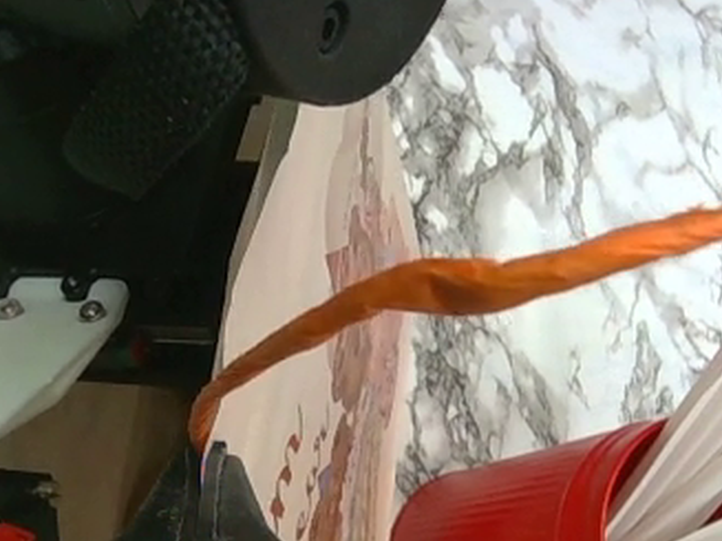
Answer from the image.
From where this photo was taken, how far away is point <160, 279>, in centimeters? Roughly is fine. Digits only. 18
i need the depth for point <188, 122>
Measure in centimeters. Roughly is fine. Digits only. 12
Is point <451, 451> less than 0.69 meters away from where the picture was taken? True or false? True.
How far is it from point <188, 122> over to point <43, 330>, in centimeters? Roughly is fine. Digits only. 8
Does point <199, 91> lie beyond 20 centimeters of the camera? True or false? False.
